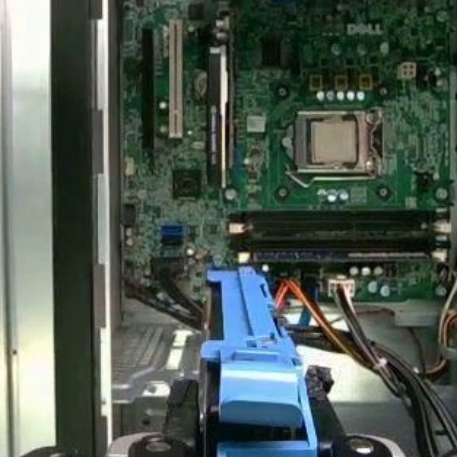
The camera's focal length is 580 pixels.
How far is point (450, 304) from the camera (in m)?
0.419
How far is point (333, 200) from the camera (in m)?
0.425
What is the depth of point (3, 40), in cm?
45.3
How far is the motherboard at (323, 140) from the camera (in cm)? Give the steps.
Physical size ~ 24.4 cm
Opposite edges: (122, 133), (450, 146)
Size in pixels = sqrt((450 - 122)**2 + (146 - 133)**2) = 328 px
Distance from the camera = focal length * physical size / size in pixels = 580 * 24.4 / 328 = 43.1 cm
